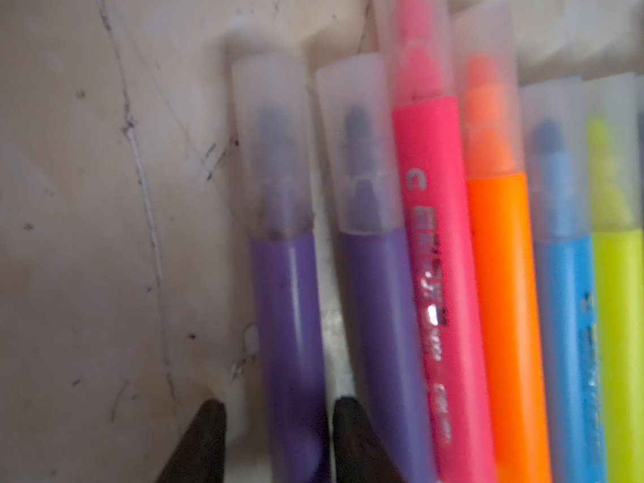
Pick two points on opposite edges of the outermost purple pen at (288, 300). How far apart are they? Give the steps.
Actual span ≈ 1.4 cm
Edge pixels: (254, 304), (318, 298)
Span in the image = √((318 − 254)² + (304 − 298)²) = 64 px
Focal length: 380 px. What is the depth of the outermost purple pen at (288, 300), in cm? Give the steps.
Distance = focal length × actual span ÷ span in the image = 380 × 1.4 ÷ 64 = 8.3 cm
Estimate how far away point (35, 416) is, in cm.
9.0
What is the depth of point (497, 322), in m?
0.094
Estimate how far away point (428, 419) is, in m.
0.096
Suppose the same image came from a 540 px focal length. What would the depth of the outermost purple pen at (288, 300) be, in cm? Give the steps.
Distance = focal length × actual span ÷ span in the image = 540 × 1.4 ÷ 64 = 11.8 cm
